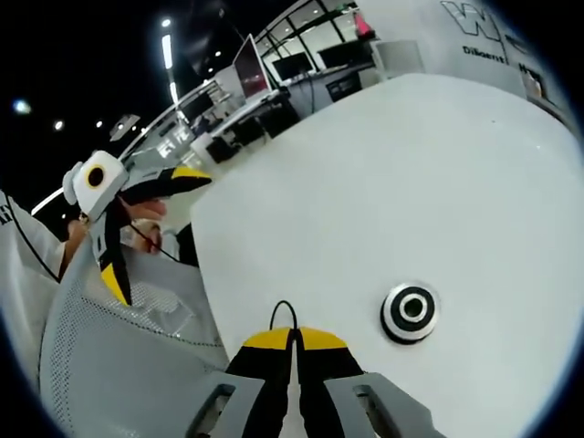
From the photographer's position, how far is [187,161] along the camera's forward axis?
4209 mm

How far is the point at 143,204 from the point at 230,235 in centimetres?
14.0

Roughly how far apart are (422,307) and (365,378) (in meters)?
0.075

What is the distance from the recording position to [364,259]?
0.163 meters

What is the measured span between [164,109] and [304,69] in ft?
12.612

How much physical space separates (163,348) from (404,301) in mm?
232

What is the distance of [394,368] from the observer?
96 mm

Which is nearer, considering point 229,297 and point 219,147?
point 229,297

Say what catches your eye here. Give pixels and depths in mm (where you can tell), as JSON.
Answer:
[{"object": "wheel", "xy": [410, 313], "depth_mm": 102}, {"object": "ring", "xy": [278, 311]}]

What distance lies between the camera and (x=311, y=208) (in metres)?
0.237

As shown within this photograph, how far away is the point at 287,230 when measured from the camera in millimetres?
231

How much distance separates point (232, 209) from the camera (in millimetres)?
332

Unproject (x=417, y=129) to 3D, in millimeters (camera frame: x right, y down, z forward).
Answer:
(218, -185, 253)

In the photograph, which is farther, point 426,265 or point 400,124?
point 400,124

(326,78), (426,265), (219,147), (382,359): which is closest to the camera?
(382,359)

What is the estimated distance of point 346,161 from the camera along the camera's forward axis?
10.67 inches

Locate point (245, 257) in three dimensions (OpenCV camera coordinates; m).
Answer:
(-0.060, 0.030, 0.233)

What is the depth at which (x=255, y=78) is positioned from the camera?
0.508 metres
